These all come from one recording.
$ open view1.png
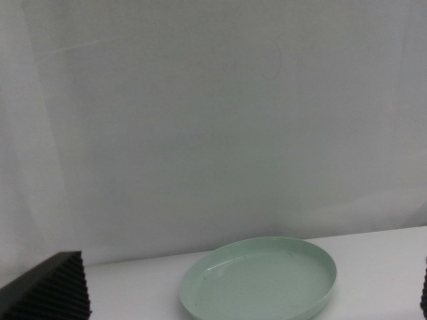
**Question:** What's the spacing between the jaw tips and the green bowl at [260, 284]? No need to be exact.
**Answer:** 40 cm

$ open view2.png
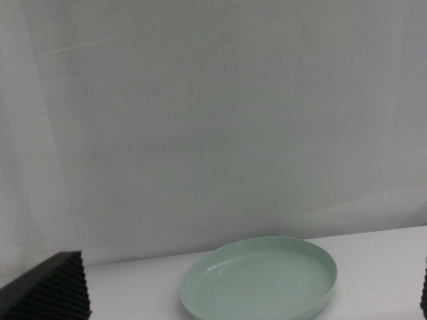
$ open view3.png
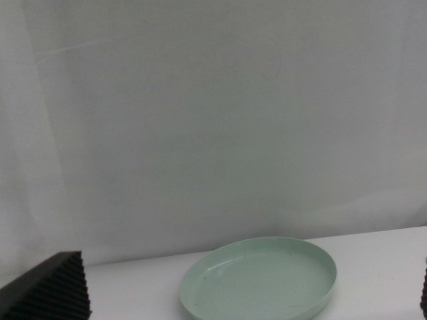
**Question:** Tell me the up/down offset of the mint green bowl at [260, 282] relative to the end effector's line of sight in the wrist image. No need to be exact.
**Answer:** down: 24 cm

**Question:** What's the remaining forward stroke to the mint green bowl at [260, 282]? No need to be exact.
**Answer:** 33 cm

